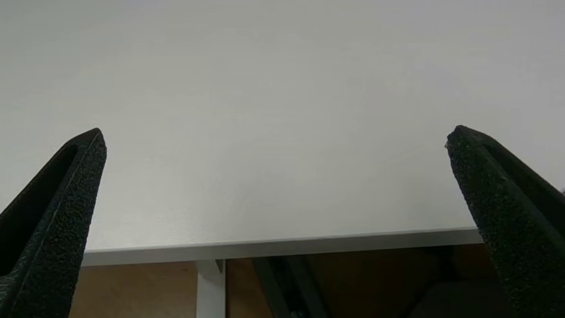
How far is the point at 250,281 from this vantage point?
0.988 metres

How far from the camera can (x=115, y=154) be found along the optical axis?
0.993 feet

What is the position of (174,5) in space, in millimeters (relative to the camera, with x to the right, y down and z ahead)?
(-99, -140, 387)

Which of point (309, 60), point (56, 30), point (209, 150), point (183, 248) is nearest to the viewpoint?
point (183, 248)

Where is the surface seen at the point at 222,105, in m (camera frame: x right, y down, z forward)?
(-0.044, -0.039, 0.319)

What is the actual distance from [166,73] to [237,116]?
0.075m

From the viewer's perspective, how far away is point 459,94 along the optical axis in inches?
12.28

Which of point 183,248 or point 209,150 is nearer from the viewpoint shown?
point 183,248

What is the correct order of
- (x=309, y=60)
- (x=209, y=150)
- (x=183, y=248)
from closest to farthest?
(x=183, y=248) → (x=209, y=150) → (x=309, y=60)

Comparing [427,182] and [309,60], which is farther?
[309,60]

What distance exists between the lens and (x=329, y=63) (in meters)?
0.334

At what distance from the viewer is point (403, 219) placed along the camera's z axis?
26.8cm

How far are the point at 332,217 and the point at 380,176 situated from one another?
0.042m

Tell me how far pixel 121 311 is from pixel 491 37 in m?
0.932

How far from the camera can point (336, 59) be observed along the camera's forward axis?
0.336 metres

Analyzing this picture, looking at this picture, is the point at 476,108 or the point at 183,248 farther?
the point at 476,108

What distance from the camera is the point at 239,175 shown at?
0.945 feet

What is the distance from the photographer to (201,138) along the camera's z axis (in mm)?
304

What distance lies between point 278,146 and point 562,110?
0.191 m

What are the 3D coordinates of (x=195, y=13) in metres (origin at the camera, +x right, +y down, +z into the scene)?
(-0.077, -0.128, 0.377)

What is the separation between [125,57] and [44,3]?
0.424 ft

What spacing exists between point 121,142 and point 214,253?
0.353 ft

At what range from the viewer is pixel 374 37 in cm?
34.5
